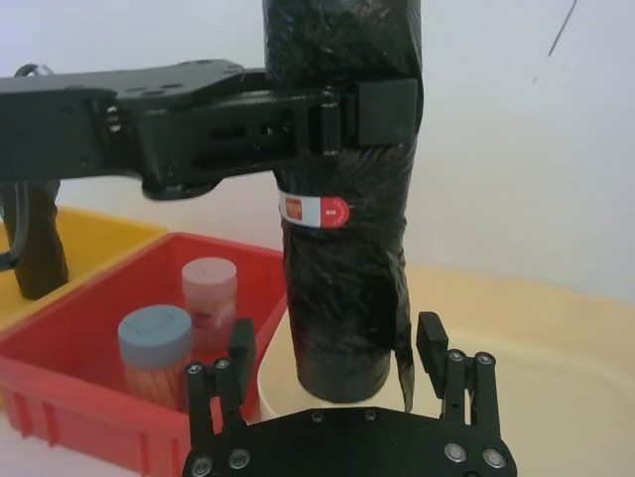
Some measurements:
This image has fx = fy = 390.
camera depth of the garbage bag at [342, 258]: 0.129 m
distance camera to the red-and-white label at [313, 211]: 0.121 m
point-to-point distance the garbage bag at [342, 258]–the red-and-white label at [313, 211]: 0.020 m
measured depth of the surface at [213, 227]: 0.525 m
